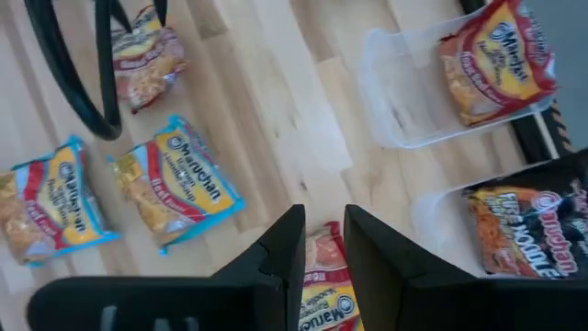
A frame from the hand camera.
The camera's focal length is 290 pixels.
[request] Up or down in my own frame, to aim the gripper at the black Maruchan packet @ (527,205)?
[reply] down
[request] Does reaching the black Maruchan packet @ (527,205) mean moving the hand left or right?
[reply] right
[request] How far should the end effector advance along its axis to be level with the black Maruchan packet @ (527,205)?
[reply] 0.172 m
